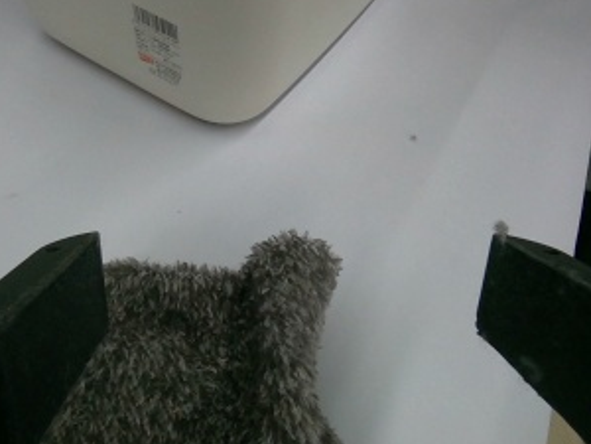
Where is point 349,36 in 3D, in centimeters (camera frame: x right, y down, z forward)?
(3.7, -12.8, 30.0)

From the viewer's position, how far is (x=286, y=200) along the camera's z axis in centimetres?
22.0

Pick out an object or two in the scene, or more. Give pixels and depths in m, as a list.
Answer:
- grey furry cloth (231, 362): 0.140 m
- barcode label (158, 46): 0.201 m

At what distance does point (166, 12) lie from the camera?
0.183 m

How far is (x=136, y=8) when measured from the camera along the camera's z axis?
0.622 feet

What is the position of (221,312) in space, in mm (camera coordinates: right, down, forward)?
(-25, 31, 143)

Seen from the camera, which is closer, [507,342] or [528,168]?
[507,342]

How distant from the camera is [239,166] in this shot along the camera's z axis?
22.7 cm

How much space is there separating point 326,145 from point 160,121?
3.70 inches

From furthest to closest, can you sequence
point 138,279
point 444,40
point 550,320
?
point 444,40
point 138,279
point 550,320

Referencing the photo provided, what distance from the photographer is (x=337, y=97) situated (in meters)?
0.266

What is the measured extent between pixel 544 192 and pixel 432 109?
7.9cm

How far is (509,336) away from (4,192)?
0.709ft

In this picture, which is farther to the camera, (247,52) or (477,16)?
(477,16)

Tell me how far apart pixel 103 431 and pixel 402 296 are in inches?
5.38

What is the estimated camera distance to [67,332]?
0.248ft

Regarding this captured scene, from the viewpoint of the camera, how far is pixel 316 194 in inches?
8.88

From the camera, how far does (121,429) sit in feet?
0.396
